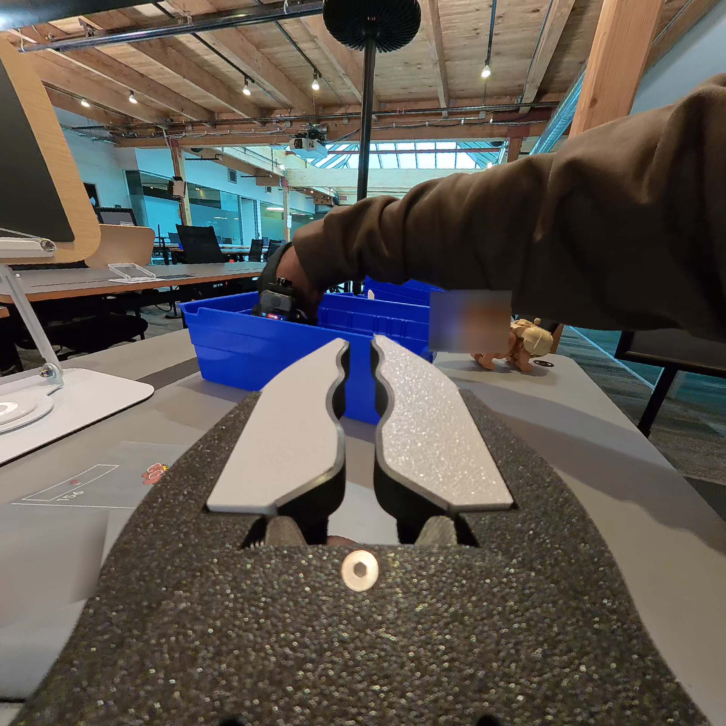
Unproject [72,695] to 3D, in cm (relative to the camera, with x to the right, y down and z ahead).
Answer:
(-3.9, 4.4, 4.1)

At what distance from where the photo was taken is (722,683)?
0.147 m

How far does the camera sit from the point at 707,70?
260.0cm

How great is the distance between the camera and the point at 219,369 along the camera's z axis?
389 mm

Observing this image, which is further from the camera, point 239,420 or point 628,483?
point 628,483

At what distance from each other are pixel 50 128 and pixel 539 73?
553.6 centimetres

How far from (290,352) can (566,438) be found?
319 mm

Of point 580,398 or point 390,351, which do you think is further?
point 580,398

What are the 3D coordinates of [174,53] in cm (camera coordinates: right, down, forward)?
(-267.0, -437.0, 430.6)

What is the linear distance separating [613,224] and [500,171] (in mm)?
107

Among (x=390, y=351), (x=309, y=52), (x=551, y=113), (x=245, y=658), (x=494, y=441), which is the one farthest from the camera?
(x=551, y=113)

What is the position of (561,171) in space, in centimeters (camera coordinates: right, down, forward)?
(16.4, -15.8, 25.2)

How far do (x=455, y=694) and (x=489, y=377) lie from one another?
0.493 m

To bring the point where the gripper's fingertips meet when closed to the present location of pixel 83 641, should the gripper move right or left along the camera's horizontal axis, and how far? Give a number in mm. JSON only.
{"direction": "left", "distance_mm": 41}

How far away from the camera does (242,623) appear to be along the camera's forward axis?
4.4 cm

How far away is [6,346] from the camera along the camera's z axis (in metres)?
1.413

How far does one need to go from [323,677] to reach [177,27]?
507.6 centimetres

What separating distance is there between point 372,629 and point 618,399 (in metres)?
2.966

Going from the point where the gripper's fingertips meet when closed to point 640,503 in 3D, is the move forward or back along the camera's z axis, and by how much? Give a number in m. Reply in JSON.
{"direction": "forward", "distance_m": 0.108}

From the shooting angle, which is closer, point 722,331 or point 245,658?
point 245,658

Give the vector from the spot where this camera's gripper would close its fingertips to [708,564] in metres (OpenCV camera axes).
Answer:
(0.232, 0.144, 0.060)

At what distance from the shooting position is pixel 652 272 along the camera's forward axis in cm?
24.6

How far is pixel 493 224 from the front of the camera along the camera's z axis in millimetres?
291

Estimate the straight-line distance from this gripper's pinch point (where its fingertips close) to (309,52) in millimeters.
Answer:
5891

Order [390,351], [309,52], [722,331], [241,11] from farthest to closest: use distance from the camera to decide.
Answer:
[309,52], [241,11], [722,331], [390,351]

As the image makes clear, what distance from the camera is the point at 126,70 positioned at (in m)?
4.796

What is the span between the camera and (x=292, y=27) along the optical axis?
370.2 centimetres
